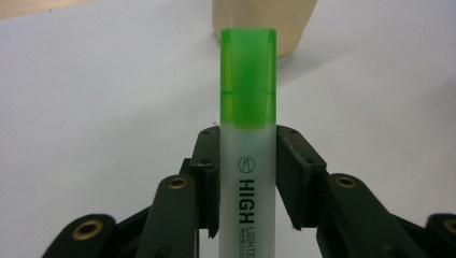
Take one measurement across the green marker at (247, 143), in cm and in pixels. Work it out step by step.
Physical size ≈ 2.0 cm
Opposite edges: (221, 143), (275, 143)
Apparent size = 275 - 221 = 54 px
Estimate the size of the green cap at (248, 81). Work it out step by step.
Physical size ≈ 3.5 cm
Opposite edges: (248, 29), (248, 128)
Apparent size = 128 - 29 = 99 px
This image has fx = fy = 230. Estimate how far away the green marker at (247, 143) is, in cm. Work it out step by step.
Distance = focal length * physical size / apparent size = 230 * 2.0 / 54 = 8.5 cm
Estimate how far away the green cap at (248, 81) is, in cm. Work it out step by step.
Distance = focal length * physical size / apparent size = 230 * 3.5 / 99 = 8.1 cm
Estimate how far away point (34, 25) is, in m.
0.262
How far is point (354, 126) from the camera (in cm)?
23.1
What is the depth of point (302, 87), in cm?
25.1
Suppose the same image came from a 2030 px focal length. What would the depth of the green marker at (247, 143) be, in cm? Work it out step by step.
Distance = focal length * physical size / apparent size = 2030 * 2.0 / 54 = 75.2 cm
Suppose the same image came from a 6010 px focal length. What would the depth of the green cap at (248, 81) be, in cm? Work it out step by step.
Distance = focal length * physical size / apparent size = 6010 * 3.5 / 99 = 212.5 cm
